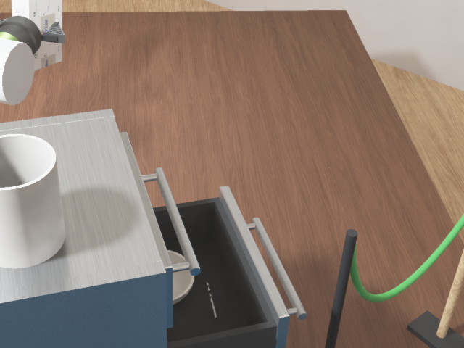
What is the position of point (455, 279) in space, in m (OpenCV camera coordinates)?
(0.358, 0.169, 1.222)

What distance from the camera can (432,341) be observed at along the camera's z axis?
129.8 cm

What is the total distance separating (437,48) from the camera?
3464mm

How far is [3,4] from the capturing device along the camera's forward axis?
396.2 cm

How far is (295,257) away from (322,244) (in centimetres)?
6.8

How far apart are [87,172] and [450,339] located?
0.79m

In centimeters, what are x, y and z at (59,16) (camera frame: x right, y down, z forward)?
(-32.7, -30.0, 145.1)

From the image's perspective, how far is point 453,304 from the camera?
1251mm

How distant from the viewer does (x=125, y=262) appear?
0.68m

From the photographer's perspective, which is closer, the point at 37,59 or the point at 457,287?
the point at 457,287

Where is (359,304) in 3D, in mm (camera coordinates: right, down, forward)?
(229, 236, 1375)

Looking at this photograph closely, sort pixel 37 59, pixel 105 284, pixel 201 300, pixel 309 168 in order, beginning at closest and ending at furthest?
pixel 105 284, pixel 201 300, pixel 37 59, pixel 309 168

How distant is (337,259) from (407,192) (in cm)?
27.4

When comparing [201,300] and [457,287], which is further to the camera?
[457,287]

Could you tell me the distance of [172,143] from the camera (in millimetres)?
1737

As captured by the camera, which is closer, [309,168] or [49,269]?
[49,269]

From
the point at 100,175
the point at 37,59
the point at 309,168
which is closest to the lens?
the point at 100,175

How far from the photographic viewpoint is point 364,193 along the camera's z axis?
1.62 m

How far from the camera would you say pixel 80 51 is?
204.3 cm

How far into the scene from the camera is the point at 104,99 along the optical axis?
1.86m

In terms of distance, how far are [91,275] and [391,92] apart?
2.95 metres

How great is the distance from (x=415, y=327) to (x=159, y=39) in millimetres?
1144

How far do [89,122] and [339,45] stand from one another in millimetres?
1398
